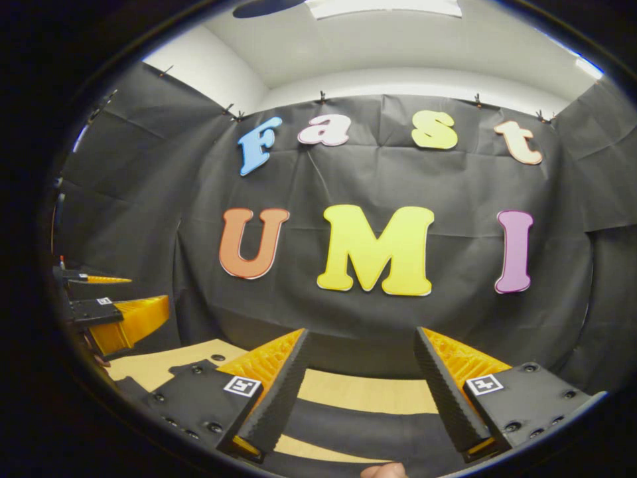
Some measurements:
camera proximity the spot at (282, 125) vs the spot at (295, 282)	The spot at (295, 282)
